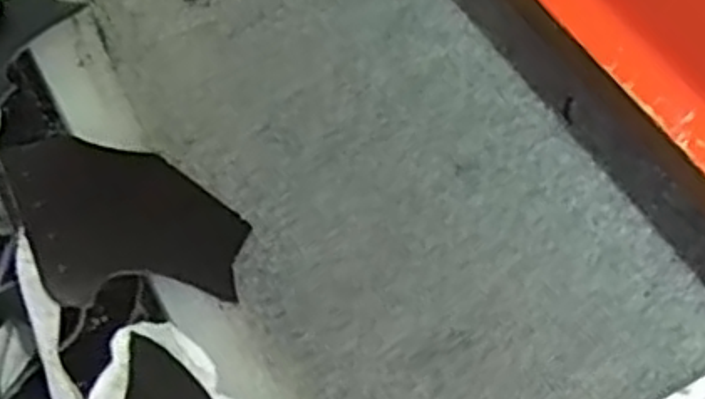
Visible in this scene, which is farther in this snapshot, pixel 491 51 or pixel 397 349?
pixel 491 51

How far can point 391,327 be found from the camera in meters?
0.483

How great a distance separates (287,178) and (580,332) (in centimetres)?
18.1

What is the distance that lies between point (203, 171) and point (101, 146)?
0.057 m

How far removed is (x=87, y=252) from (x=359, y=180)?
0.497ft

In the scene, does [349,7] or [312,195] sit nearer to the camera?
[312,195]

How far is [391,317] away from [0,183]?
20.9 centimetres

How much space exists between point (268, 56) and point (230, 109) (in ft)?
0.152

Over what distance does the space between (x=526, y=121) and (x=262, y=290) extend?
0.188 m

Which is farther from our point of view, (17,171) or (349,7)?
(349,7)

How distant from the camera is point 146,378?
463 mm

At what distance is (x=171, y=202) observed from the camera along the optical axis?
51.5 cm

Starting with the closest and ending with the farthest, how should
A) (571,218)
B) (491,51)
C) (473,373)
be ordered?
(473,373) < (571,218) < (491,51)

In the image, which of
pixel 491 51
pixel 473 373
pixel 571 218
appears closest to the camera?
pixel 473 373

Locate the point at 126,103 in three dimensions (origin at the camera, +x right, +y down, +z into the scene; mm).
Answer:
(-131, -56, 558)

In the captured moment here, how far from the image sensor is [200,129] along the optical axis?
0.554 meters

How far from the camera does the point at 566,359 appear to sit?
0.474 metres

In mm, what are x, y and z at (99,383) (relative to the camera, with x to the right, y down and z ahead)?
(-119, 86, 451)

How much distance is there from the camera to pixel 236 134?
0.550 meters

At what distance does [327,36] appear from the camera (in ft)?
1.948

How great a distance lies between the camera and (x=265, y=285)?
495 mm

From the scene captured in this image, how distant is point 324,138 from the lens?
0.554 m

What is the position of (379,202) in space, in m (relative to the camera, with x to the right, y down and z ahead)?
(0.015, 0.001, 0.527)
